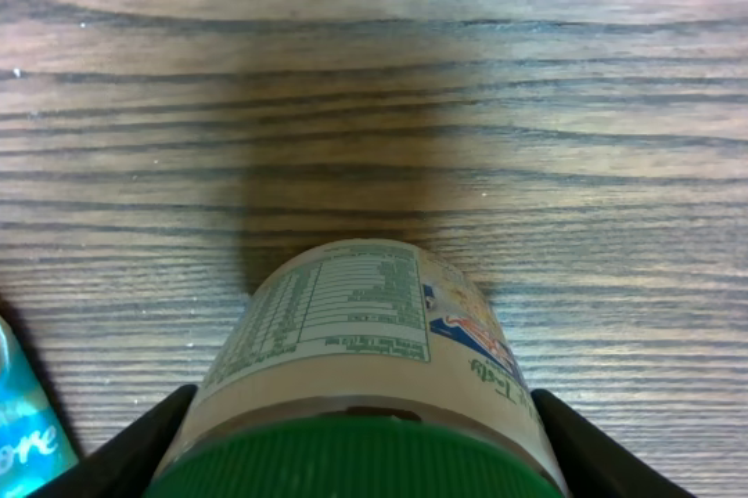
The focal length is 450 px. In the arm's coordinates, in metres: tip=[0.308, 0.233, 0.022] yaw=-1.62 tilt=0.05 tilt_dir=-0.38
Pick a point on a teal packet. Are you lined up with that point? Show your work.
Teal packet: at (3, 444)
Where the gripper would land: (375, 334)
Error right in the image ≈ -0.096 m
Error up in the image ≈ -0.024 m
Image right, in the arm's axes = (cos(yaw), sin(yaw)) = (cos(-1.62), sin(-1.62)) = (-0.049, -0.999)
Image up, in the arm's axes = (-sin(yaw), cos(yaw)) = (0.999, -0.049)
Move = error right × image right + error up × image up = -0.096 × (-0.049, -0.999) + (-0.024) × (0.999, -0.049) = (-0.019, 0.097) m
Goal = tip + move = (0.308, 0.233) + (-0.019, 0.097) = (0.289, 0.330) m
Distance to move = √((-0.019)² + 0.097²) = 0.099 m
Lined up (within 0.02 m)? 0.099 ≥ 0.02, so no
